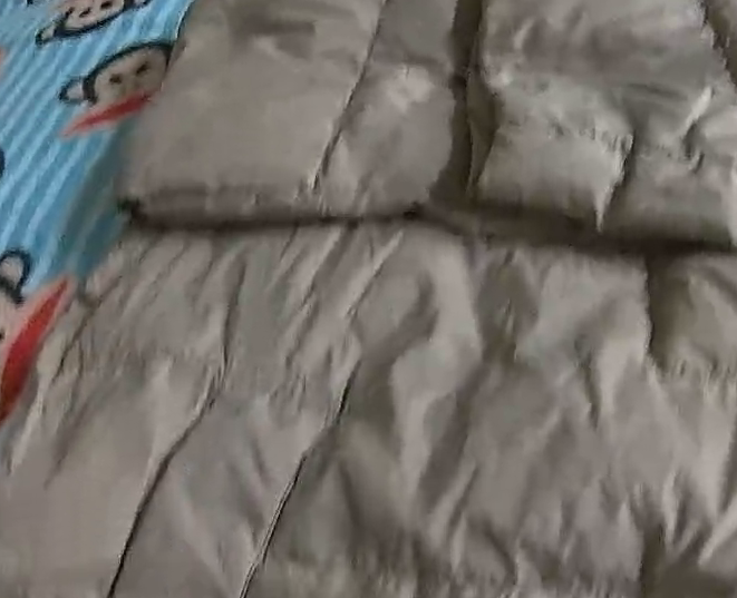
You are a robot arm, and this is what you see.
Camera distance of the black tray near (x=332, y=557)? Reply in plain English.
I don't see a black tray.
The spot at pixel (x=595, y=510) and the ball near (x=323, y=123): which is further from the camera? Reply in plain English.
I'd need a view that shows the ball, and this one doesn't.
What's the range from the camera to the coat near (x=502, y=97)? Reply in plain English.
From the lens, the coat near (x=502, y=97) is about 23.7 centimetres away.
